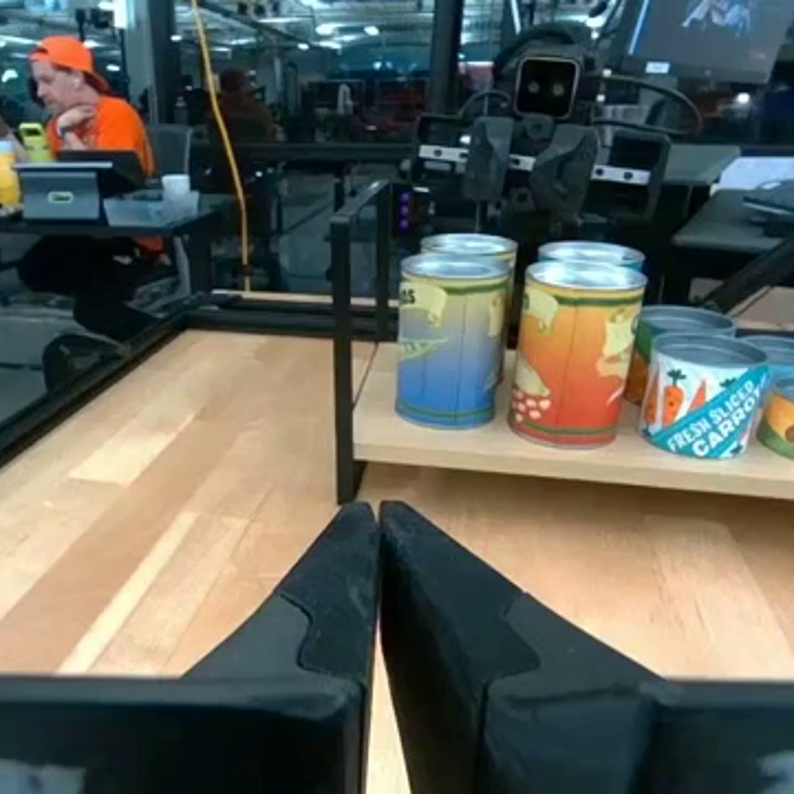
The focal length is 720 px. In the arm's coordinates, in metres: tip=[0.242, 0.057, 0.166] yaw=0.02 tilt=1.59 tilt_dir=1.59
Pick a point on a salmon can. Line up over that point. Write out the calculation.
Salmon can: at (578, 296)
Spot straight below the gripper: below the picture
Offset right in the picture: about 0.146 m
Offset up in the picture: about 0.305 m
Picture right, in the arm's axes = (cos(yaw), sin(yaw)) = (cos(0.02), sin(0.02)) = (1.000, 0.020)
Picture up, in the arm's axes = (-sin(yaw), cos(yaw)) = (-0.020, 1.000)
Move = offset right * picture right + offset up * picture up = 0.146 * (1.000, 0.020) + 0.305 * (-0.020, 1.000) = (0.140, 0.308) m
New position = tip + move = (0.242, 0.057) + (0.140, 0.308) = (0.382, 0.365) m
Length of the move = sqrt(0.140^2 + 0.308^2) = 0.338 m
Lined up before the move (within 0.02 m)? 0.338 >= 0.02, so no
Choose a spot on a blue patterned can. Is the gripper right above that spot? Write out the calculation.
Blue patterned can: at (453, 285)
Spot straight below the gripper: below the picture
Offset right in the picture: about 0.077 m
Offset up in the picture: about 0.324 m
Picture right, in the arm's axes = (cos(yaw), sin(yaw)) = (cos(0.02), sin(0.02)) = (1.000, 0.020)
Picture up, in the arm's axes = (-sin(yaw), cos(yaw)) = (-0.020, 1.000)
Move = offset right * picture right + offset up * picture up = 0.077 * (1.000, 0.020) + 0.324 * (-0.020, 1.000) = (0.071, 0.326) m
New position = tip + move = (0.242, 0.057) + (0.071, 0.326) = (0.313, 0.383) m
Length of the move = sqrt(0.071^2 + 0.326^2) = 0.334 m
Lined up (within 0.02 m)? 0.334 >= 0.02, so no
